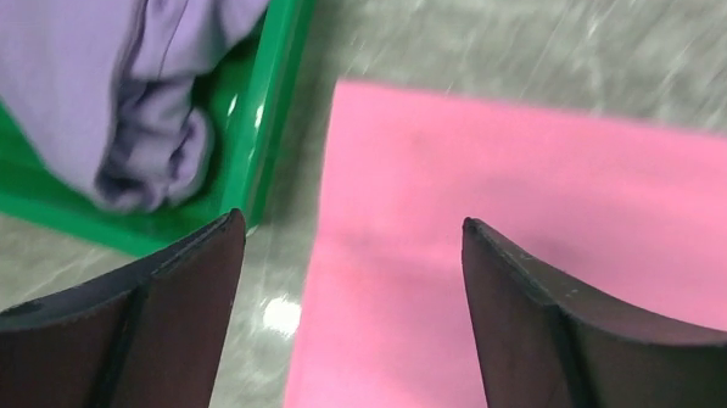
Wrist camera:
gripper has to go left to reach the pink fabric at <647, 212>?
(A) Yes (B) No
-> B
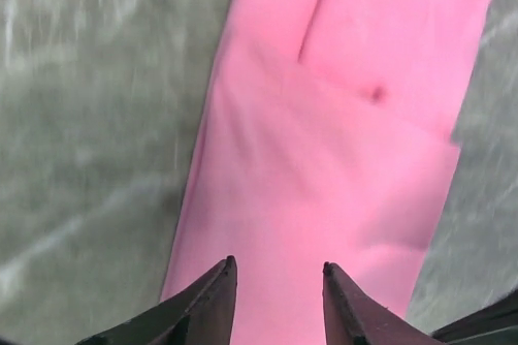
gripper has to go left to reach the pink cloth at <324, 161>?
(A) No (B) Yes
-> A
